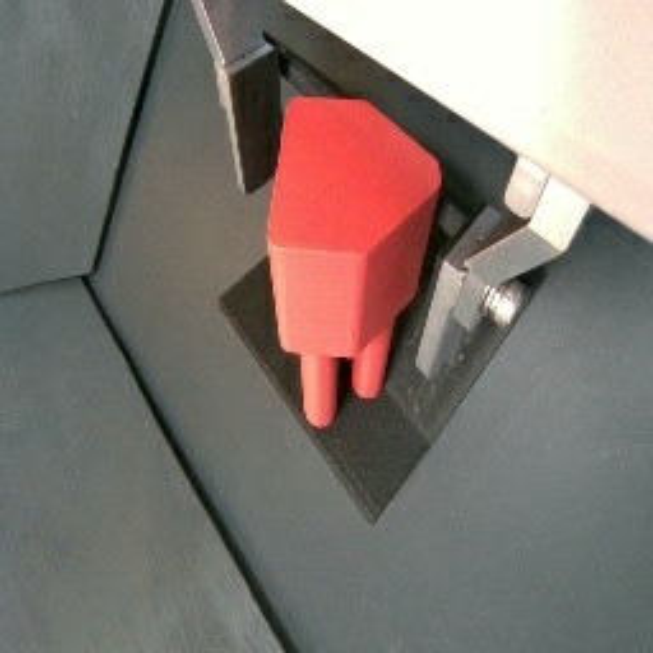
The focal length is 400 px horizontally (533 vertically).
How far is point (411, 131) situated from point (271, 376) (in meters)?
0.115

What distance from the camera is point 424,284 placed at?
0.189 meters

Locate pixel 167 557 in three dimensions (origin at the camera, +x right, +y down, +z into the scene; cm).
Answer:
(-10.6, 12.0, 27.4)

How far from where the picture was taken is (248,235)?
254 millimetres

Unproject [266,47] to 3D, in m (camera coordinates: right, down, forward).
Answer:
(-0.019, -0.076, 0.142)

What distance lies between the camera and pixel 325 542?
24.1 centimetres

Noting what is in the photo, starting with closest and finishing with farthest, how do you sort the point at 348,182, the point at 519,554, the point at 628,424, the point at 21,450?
the point at 348,182, the point at 628,424, the point at 519,554, the point at 21,450

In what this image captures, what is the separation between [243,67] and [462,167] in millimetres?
103

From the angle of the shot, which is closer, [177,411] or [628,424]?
[628,424]

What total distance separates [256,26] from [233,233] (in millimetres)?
132

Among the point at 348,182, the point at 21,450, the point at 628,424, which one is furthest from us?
the point at 21,450

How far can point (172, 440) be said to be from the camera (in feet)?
1.028

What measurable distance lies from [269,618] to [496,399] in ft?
0.630

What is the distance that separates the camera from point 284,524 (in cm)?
25.8

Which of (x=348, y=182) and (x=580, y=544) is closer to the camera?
(x=348, y=182)

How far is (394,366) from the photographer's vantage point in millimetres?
200

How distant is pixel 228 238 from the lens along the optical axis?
0.867 ft

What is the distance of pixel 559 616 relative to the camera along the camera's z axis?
0.175 meters

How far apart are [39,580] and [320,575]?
0.195m

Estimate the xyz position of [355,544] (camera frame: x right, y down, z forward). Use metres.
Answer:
(0.021, 0.095, 0.229)

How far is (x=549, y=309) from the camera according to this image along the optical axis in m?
0.168

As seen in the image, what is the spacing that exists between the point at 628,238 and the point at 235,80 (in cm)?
15.3
